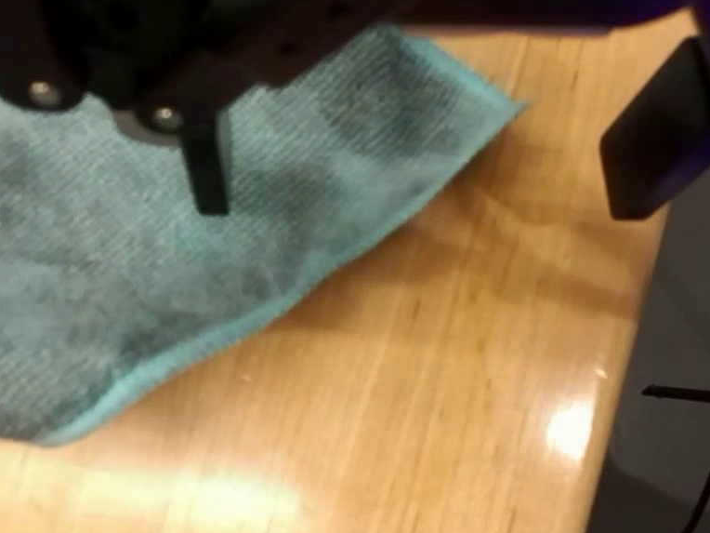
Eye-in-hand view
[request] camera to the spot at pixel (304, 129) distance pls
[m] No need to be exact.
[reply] 0.17 m
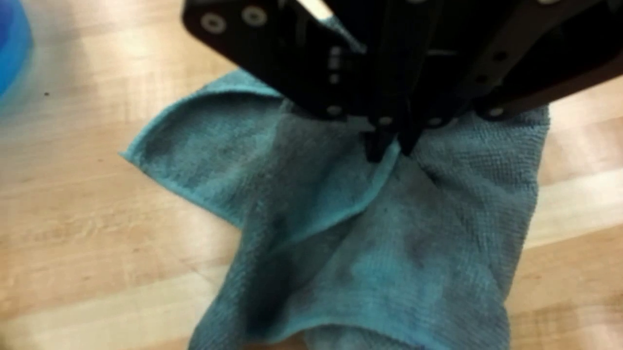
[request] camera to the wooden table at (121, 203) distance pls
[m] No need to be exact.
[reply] 0.19 m
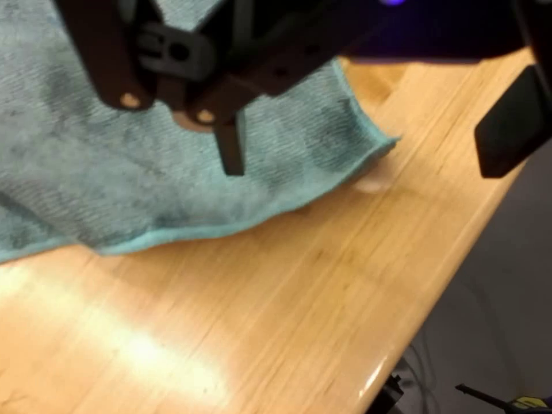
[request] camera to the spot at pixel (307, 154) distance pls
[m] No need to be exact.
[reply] 0.20 m
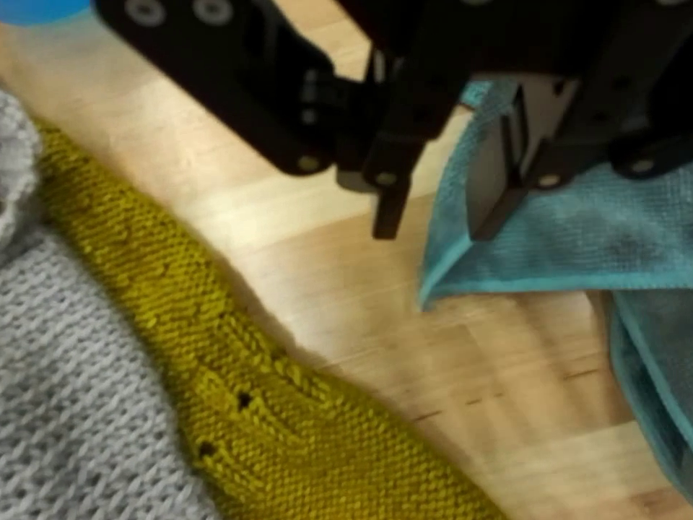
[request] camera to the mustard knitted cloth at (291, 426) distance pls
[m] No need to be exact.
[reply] 0.18 m
